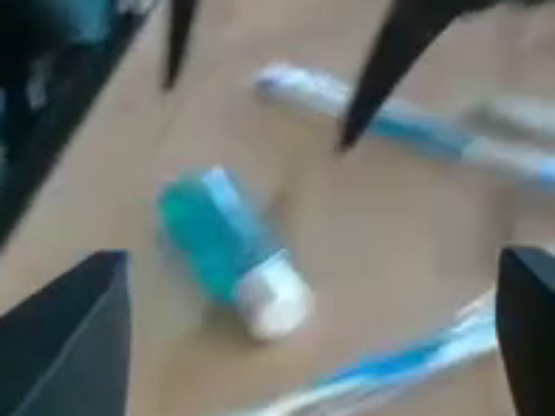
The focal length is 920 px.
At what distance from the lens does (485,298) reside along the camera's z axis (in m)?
0.384

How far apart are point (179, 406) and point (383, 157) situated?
167 millimetres

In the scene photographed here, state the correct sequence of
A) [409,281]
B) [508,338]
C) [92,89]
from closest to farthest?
[508,338]
[409,281]
[92,89]

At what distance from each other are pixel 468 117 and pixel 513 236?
3.41 inches

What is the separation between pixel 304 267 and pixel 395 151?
8.9cm

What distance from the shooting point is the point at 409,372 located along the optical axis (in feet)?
1.160

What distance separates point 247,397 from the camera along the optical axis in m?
0.358

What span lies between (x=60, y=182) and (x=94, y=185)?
18 millimetres

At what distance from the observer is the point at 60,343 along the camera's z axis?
0.257ft

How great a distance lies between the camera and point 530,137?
1.508 ft

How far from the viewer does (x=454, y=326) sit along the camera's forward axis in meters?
0.375

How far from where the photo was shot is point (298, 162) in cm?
45.8

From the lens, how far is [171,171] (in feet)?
1.504

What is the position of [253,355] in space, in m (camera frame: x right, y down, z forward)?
(-0.010, 0.058, 0.373)

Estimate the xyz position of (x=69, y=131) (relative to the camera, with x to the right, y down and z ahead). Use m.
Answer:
(-0.112, -0.042, 0.487)

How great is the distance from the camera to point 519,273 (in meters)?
0.103

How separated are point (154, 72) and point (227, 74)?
0.044m

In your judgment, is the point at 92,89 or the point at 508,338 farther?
the point at 92,89

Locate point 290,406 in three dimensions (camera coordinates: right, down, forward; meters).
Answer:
(0.004, 0.071, 0.339)

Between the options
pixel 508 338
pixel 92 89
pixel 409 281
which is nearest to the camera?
pixel 508 338

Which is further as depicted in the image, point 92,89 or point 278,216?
point 92,89

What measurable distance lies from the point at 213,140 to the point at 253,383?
0.153 m
